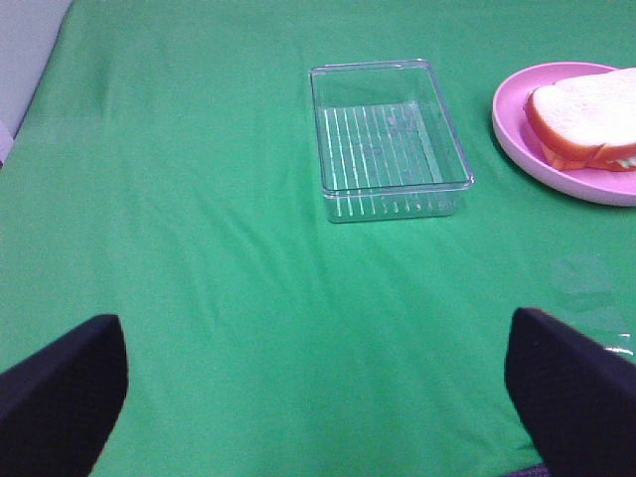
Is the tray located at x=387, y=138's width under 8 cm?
No.
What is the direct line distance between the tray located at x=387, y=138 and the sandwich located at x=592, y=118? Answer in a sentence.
The distance separating the tray located at x=387, y=138 and the sandwich located at x=592, y=118 is roughly 20.3 cm.
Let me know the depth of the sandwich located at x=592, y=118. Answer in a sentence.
The distance from the camera to the sandwich located at x=592, y=118 comes out to 49.5 cm.
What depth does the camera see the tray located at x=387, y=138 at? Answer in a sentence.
From the viewpoint of this photo, the tray located at x=387, y=138 is 53.5 cm away.
